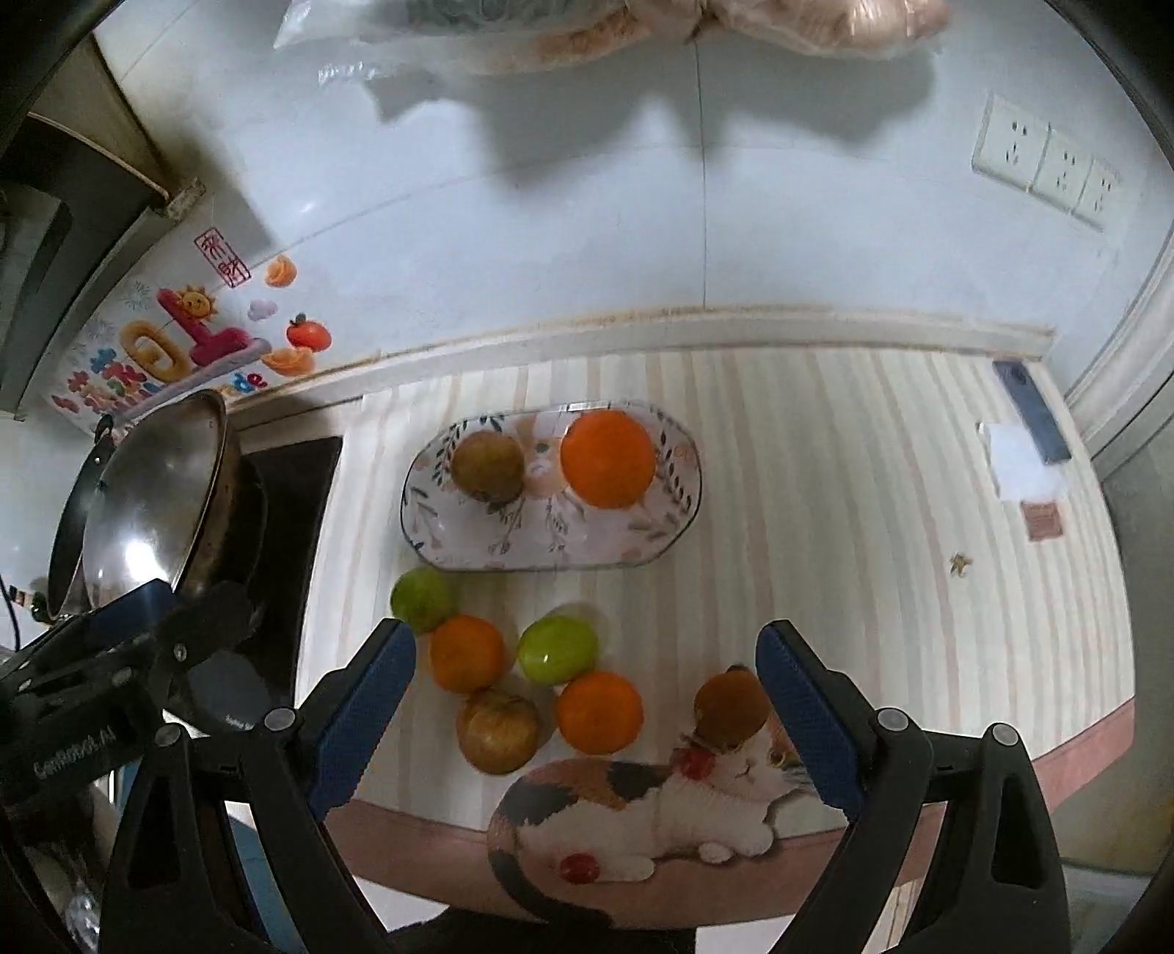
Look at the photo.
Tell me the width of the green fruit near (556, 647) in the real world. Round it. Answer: Roughly 6 cm.
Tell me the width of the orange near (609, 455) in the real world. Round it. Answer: Roughly 8 cm.
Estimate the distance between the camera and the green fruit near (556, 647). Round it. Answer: Roughly 31 cm.
